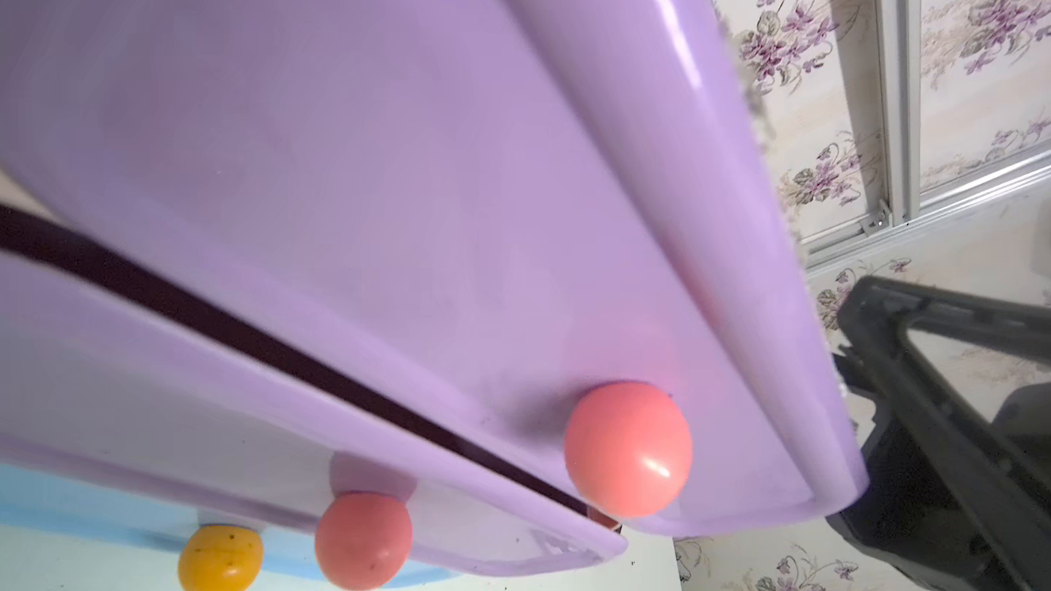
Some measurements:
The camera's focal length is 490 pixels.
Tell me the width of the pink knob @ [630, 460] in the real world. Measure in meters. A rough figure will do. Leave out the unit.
0.02
